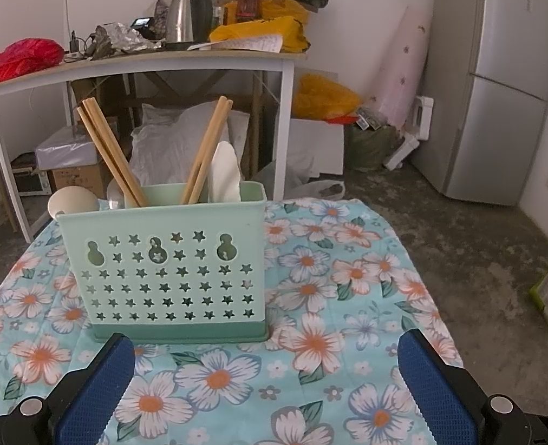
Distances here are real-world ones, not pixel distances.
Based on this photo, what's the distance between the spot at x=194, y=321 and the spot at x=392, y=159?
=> roughly 1.93 m
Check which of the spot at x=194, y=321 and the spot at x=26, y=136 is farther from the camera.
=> the spot at x=26, y=136
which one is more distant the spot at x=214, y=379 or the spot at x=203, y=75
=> the spot at x=203, y=75
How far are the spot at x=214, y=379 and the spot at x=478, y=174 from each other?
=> roughly 1.86 m
